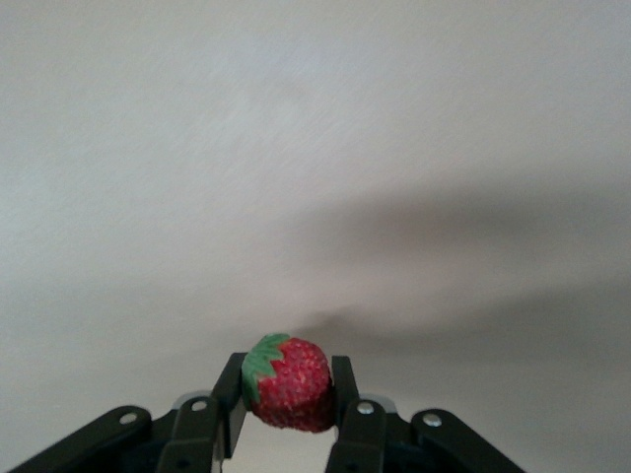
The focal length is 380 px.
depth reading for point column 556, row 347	17.3 centimeters
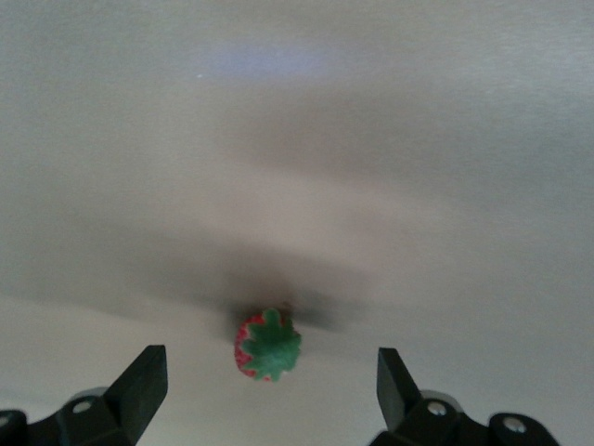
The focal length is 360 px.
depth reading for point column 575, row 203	15.0 centimeters
